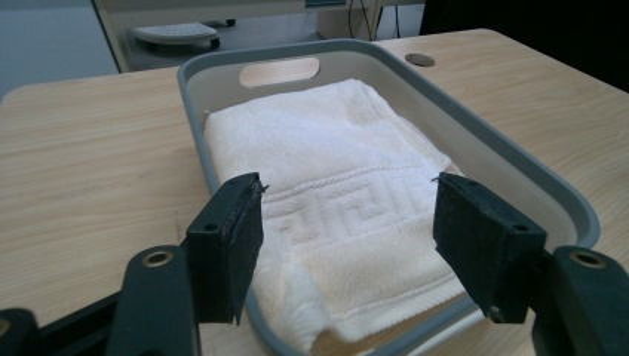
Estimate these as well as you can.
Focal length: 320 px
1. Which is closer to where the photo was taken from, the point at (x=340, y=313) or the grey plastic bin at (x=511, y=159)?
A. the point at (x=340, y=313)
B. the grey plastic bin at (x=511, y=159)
A. the point at (x=340, y=313)
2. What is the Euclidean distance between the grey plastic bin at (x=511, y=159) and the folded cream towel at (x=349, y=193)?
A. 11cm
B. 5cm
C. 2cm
A. 11cm
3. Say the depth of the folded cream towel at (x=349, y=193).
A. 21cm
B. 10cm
A. 21cm
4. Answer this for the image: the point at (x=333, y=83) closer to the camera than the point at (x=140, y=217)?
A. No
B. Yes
A. No
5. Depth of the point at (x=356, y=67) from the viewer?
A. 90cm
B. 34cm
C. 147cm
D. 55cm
B. 34cm
